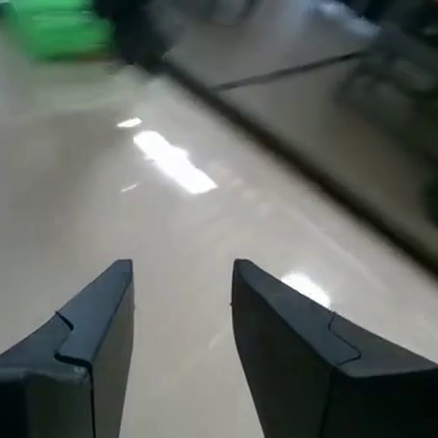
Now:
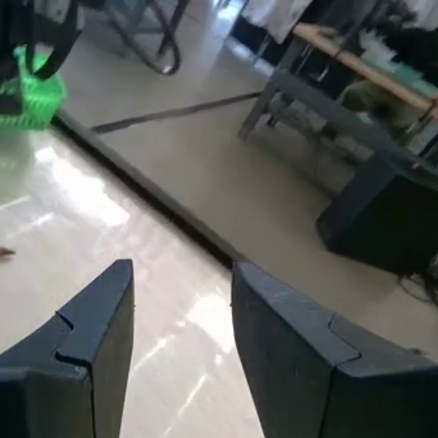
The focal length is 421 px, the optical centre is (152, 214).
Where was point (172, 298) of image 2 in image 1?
[325, 263]
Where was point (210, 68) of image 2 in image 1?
[297, 28]
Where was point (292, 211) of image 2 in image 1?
[393, 182]
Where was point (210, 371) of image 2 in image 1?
hidden
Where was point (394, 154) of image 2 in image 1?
out of view
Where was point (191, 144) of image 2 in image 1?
[280, 111]
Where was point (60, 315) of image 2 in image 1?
on the gripper
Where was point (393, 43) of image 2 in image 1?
out of view
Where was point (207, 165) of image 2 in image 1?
[299, 133]
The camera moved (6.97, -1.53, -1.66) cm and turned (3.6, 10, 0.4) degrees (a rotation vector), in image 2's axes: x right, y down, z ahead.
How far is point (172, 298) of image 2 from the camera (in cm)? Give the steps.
Match in image 1: (325, 263)
Lens distortion: small
Corrected for the turn = (325, 263) rotated by (-3.6, -10, -0.4) degrees = (246, 286)
Shift in x = 246 - 172 = 74 px
Pixels from centre = 246 - 152 = 94 px
Depth = (focal length · move right - pixels from centre · move ahead) / shift = (421 · 6.97 - 94 · (-1.66)) / 74 = (2934.37 - (-156.04)) / 74 = 3090.41 / 74 = 41.8 cm
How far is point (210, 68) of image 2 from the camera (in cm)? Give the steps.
Match in image 1: (297, 28)
Lens distortion: small
Corrected for the turn = (297, 28) rotated by (-3.6, -10, -0.4) degrees = (215, 65)
Shift in x = 215 - 210 = 5 px, too small to triangulate
Depth by eye ≈ 388.8 cm
